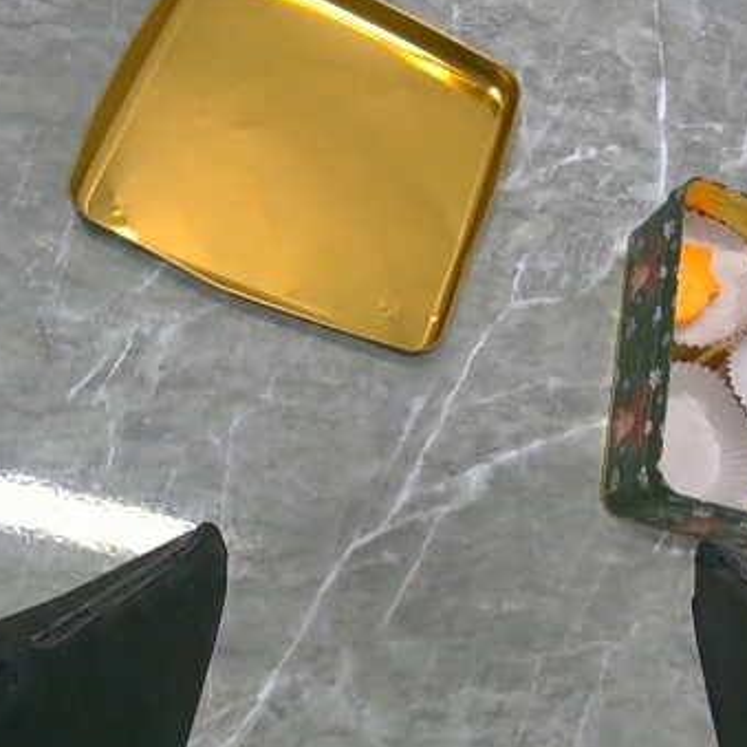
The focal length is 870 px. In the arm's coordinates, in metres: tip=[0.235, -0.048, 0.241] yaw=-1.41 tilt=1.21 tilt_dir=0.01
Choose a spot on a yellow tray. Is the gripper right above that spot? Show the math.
Yellow tray: pixel (300, 144)
Going straight down, the gripper lands at: (268, 647)
Offset right in the image: about -0.008 m, ignoring height (the point only appears right of the landing spot because of the viewpoint)
Offset up in the image: about 0.237 m
Image right, in the arm's axes = (cos(yaw), sin(yaw)) = (cos(-1.41), sin(-1.41)) = (0.160, -0.987)
Image up, in the arm's axes = (-sin(yaw), cos(yaw)) = (0.987, 0.160)
Move = offset right * image right + offset up * image up = -0.008 * (0.160, -0.987) + 0.237 * (0.987, 0.160) = (0.233, 0.046) m
Goal = tip + move = (0.235, -0.048) + (0.233, 0.046) = (0.468, -0.002) m
Distance to move = sqrt(0.233^2 + 0.046^2) = 0.237 m
Lined up (within 0.02 m)? 0.237 >= 0.02, so no
